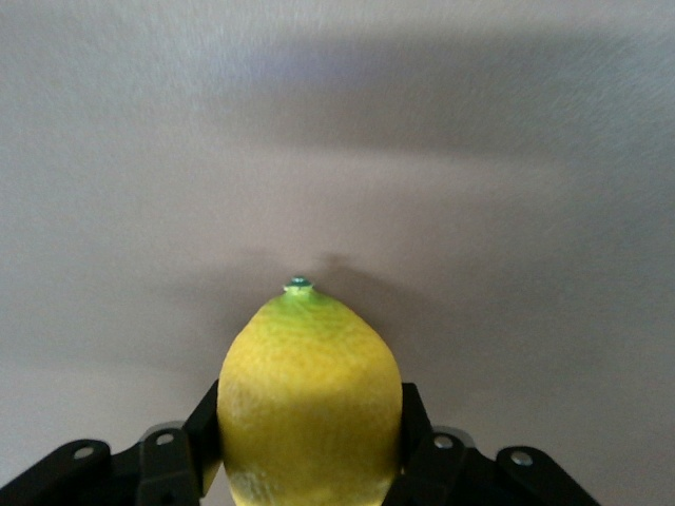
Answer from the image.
Pixel (x=275, y=24) is at a depth of 5in.
The z-distance from the camera to the lemon @ (x=310, y=401) is 5in.
The segment joining the lemon @ (x=310, y=401) and pixel (x=539, y=185) has a length of 4in.
Comparing pixel (x=191, y=409) with pixel (x=539, y=185), the nearer to the camera is pixel (x=539, y=185).
The depth of pixel (x=636, y=251) is 6in.
The direct distance between pixel (x=275, y=24) and pixel (x=352, y=183) works out to 2in.
